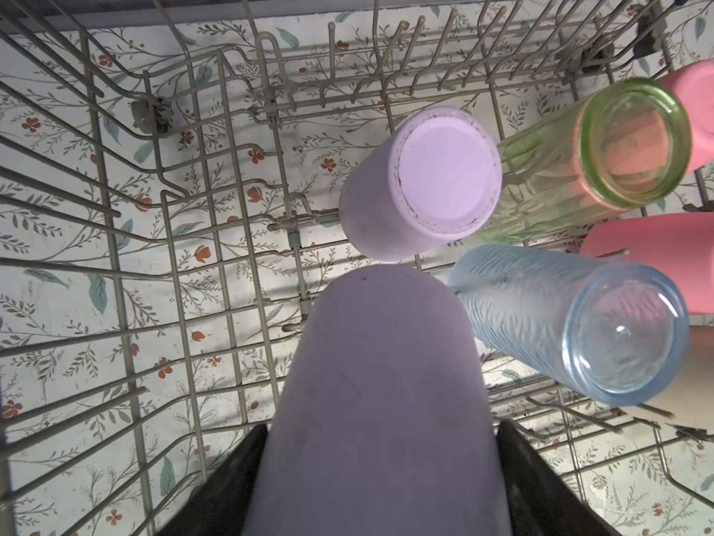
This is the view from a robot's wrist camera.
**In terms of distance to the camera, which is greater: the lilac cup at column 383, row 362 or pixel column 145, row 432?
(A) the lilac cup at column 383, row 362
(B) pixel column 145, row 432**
B

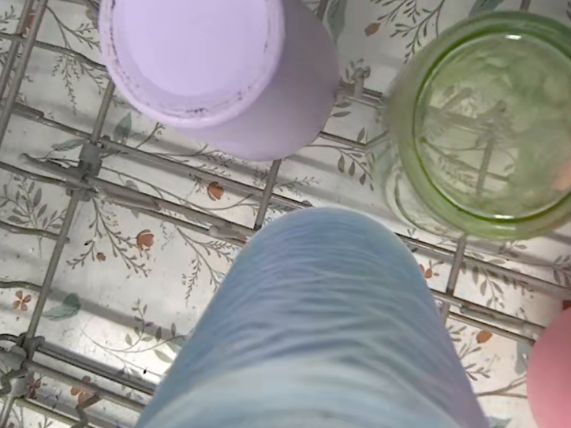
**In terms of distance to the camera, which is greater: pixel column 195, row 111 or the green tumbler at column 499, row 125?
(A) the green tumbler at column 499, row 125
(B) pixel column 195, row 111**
B

